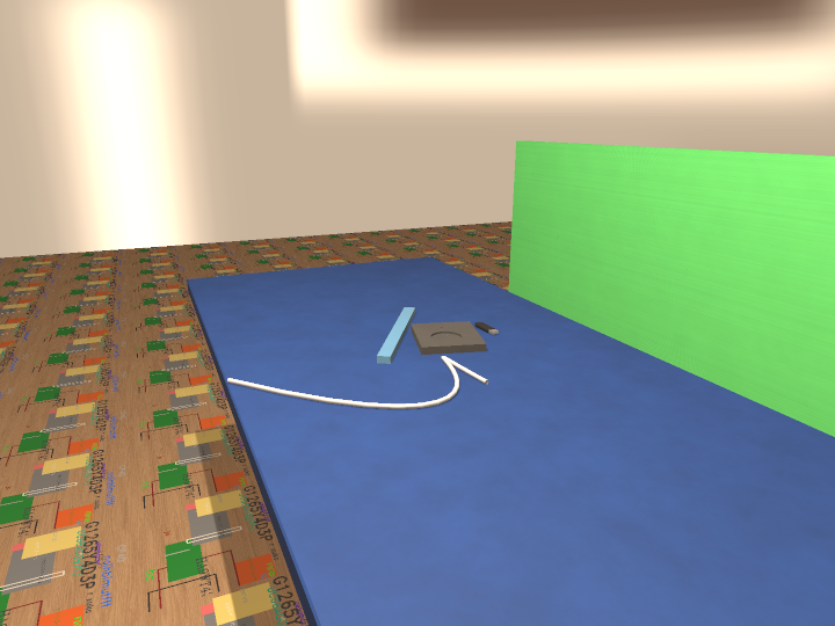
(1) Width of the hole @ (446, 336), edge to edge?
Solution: roughly 50 millimetres
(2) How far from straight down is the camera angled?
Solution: roughly 73 deg
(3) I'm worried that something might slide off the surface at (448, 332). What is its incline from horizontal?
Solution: roughly 4 deg
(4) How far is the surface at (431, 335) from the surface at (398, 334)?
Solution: roughly 54 millimetres
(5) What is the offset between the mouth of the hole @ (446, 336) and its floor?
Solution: roughly 3 millimetres
